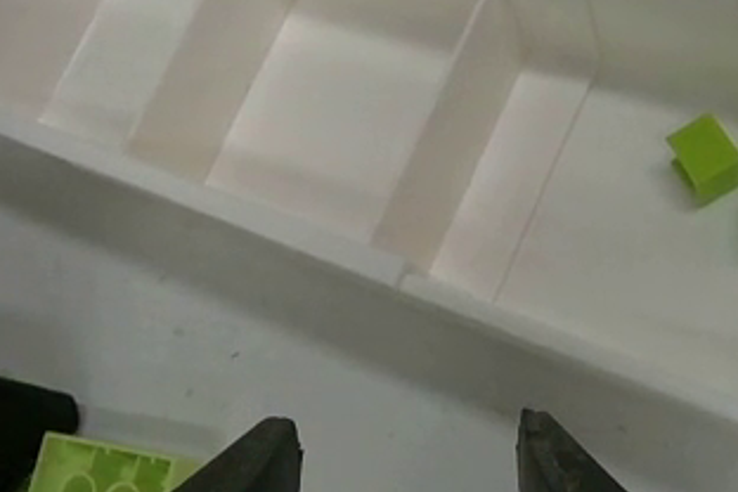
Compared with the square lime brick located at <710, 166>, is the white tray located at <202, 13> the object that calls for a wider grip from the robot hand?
yes

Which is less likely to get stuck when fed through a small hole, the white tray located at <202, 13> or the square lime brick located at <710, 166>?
the square lime brick

